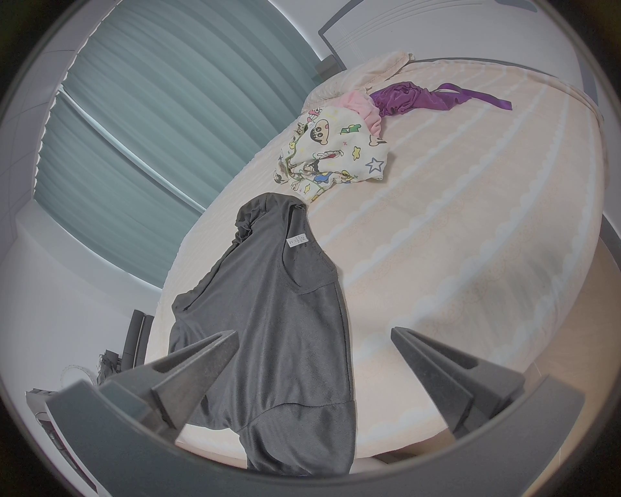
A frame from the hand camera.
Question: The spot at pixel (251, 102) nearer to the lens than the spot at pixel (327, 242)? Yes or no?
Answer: No

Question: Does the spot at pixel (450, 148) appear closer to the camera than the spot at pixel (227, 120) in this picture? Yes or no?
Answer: Yes

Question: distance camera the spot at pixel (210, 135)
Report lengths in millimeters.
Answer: 1142 millimetres

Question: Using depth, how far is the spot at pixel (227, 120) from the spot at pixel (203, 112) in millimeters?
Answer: 218 millimetres

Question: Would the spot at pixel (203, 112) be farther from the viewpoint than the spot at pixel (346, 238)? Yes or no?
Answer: Yes

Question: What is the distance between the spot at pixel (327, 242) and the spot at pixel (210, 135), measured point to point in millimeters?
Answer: 1595 millimetres

